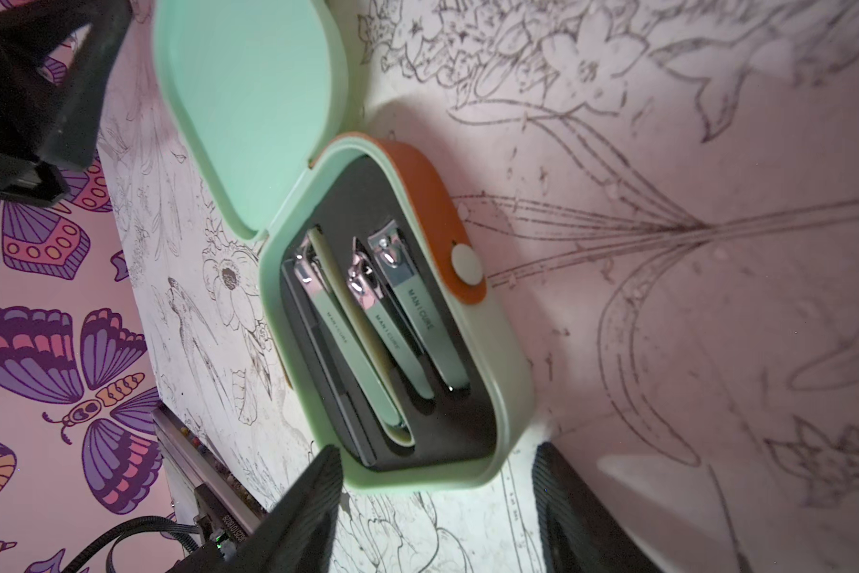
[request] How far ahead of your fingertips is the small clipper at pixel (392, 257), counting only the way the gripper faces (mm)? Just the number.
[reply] 33
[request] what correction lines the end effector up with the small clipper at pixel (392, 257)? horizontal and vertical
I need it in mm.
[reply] left by 15 / up by 48
